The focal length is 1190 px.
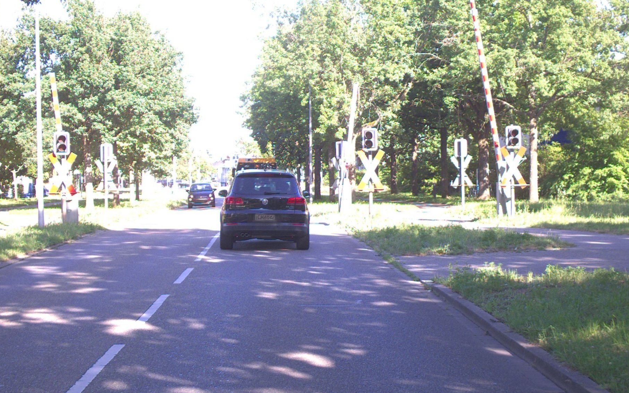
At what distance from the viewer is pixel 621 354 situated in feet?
29.4

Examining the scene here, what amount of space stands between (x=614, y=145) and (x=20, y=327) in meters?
45.7

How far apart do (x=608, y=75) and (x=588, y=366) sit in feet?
145

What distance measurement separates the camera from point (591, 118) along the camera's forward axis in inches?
2179

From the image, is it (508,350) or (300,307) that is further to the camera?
(300,307)

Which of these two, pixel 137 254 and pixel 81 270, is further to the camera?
pixel 137 254

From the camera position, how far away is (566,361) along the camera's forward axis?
30.3 feet

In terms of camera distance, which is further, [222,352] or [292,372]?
[222,352]

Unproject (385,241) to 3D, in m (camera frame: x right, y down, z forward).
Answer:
(1.51, 0.95, 25.01)

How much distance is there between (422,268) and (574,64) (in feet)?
98.4

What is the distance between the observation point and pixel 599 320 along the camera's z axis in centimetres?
1074

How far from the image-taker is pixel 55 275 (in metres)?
19.2

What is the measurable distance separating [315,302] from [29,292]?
444 cm

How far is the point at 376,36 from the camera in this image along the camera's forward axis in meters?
53.0

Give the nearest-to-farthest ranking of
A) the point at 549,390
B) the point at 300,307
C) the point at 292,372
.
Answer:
the point at 549,390 → the point at 292,372 → the point at 300,307

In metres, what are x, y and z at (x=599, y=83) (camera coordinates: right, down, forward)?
(11.12, -4.39, 46.37)

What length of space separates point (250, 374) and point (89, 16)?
44806mm

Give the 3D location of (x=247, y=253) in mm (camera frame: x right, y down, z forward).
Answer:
(-1308, 1103, 23031)

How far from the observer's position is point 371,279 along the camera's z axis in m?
17.8

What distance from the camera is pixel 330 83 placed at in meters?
58.8

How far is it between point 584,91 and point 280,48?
1341 cm

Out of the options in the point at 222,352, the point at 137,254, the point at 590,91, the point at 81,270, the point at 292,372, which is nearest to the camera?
the point at 292,372

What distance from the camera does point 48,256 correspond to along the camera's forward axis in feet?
79.0
